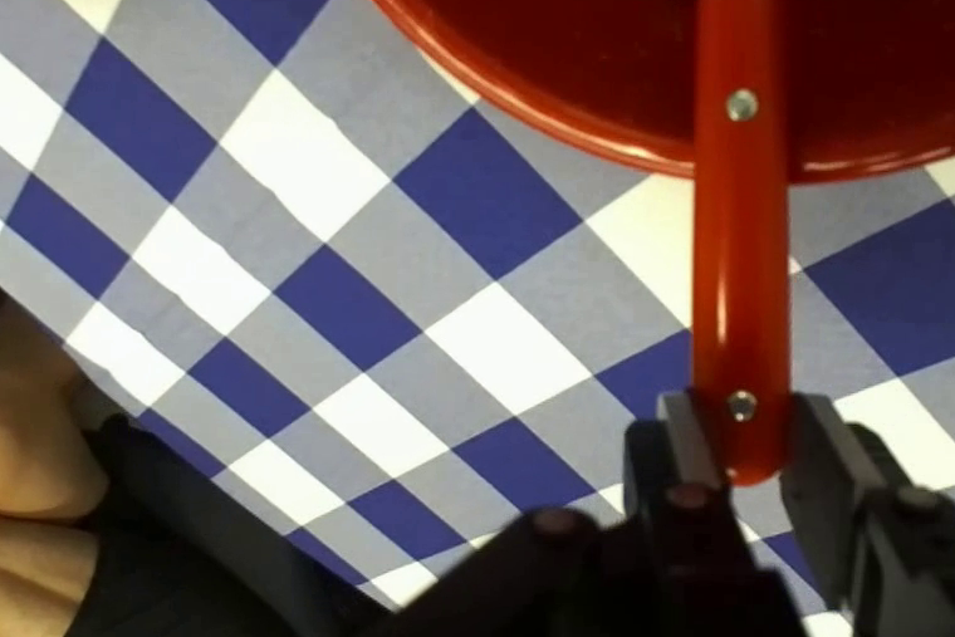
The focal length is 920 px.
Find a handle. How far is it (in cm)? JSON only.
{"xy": [743, 156], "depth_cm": 15.9}
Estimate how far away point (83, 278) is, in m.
0.359
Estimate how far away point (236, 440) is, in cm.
40.0
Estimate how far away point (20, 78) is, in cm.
29.6
